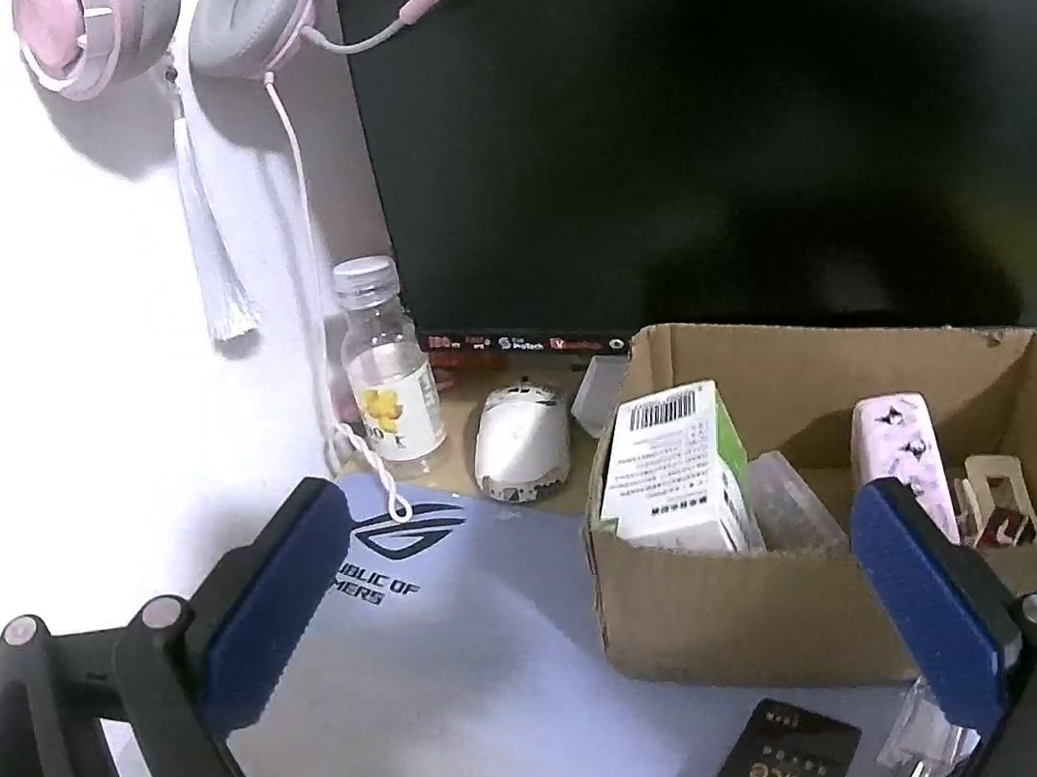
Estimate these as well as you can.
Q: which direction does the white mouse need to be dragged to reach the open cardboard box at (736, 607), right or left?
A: right
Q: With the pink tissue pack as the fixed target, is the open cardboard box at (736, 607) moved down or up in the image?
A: up
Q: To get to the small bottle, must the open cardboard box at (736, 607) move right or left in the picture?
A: left
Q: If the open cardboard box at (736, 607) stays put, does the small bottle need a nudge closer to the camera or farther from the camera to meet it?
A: closer
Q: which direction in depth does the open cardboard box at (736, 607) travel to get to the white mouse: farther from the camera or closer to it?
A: farther
